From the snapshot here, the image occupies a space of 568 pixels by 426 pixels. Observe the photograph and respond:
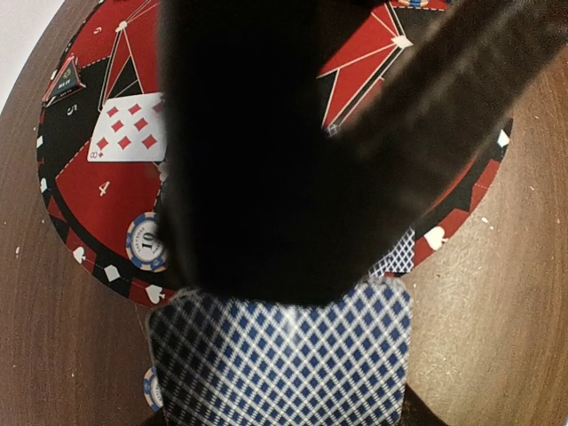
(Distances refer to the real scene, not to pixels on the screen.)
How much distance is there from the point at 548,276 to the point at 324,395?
0.650 ft

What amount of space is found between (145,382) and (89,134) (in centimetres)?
21.4

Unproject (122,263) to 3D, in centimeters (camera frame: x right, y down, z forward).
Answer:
(-12.5, 3.0, 19.4)

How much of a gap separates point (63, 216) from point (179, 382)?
23.7 centimetres

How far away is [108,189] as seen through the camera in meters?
0.207

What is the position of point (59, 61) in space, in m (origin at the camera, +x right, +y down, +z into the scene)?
(-0.286, -0.198, 0.254)

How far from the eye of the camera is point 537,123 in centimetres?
17.4

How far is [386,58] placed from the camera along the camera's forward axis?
0.196m

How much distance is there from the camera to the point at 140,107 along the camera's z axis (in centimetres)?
21.5

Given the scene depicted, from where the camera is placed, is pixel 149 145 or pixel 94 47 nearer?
pixel 149 145

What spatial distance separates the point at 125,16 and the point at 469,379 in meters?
0.464

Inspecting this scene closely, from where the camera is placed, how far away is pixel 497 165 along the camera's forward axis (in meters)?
0.172

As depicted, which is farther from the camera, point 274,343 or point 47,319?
point 47,319

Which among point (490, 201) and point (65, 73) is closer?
point (490, 201)

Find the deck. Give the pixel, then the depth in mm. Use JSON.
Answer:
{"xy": [284, 365], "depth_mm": 61}

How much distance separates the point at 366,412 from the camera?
6.1 cm

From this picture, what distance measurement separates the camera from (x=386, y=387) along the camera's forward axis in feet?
0.202

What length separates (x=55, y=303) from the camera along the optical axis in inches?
7.89
